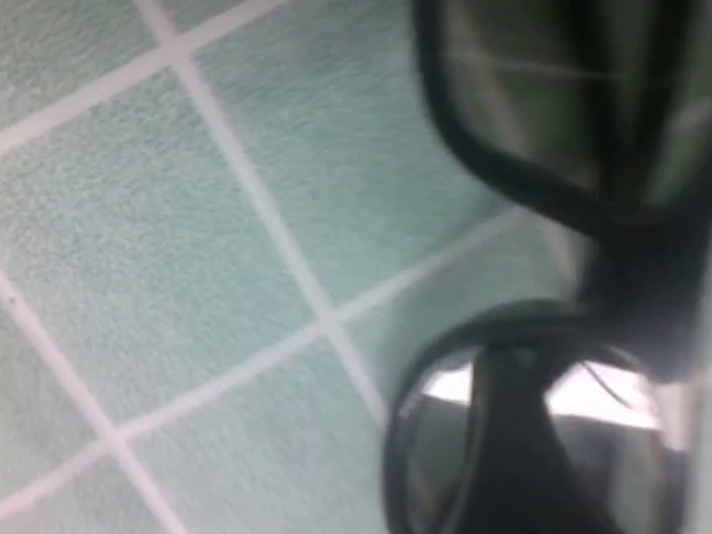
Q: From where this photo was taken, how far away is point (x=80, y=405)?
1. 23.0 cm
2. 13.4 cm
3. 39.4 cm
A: 2
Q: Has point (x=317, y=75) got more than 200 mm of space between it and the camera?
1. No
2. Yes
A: 1
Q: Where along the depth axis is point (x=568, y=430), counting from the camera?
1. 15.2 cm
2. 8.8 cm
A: 1
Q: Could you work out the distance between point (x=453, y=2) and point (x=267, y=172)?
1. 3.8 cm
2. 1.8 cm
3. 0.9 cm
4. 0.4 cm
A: 1
